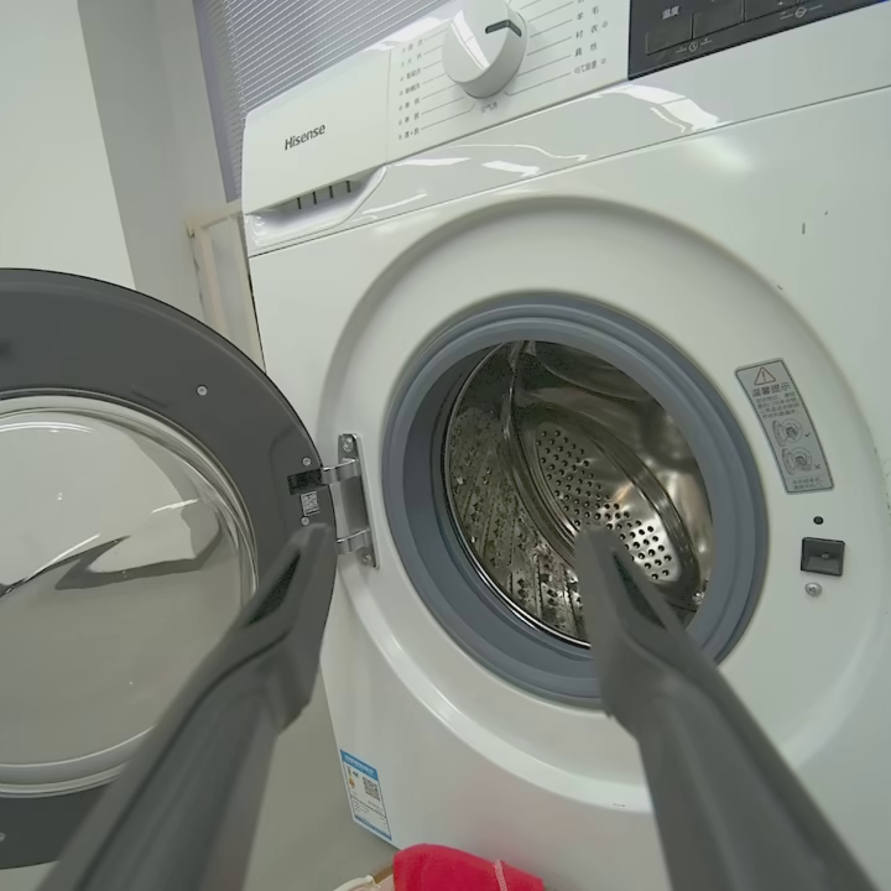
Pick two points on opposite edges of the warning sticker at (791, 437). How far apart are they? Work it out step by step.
True span ≈ 7.9 cm
Endpoints: (759, 364), (814, 490)
Span in pixels = √((814 − 759)² + (490 − 364)²) = 137 px
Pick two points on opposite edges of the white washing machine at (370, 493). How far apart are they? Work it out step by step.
True span ≈ 79.4 cm
Endpoints: (370, 47), (370, 830)
Span in pixels = 830 − 47 = 783 px
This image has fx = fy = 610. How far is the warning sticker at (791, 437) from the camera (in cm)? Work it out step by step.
Distance = focal length × true span / span in pixels = 610 × 7.9 / 137 = 35.2 cm
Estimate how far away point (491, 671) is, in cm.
55.2
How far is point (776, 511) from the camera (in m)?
0.36
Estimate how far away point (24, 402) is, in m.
0.43
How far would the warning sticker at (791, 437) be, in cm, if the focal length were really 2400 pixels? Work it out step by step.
Distance = focal length × true span / span in pixels = 2400 × 7.9 / 137 = 138.4 cm
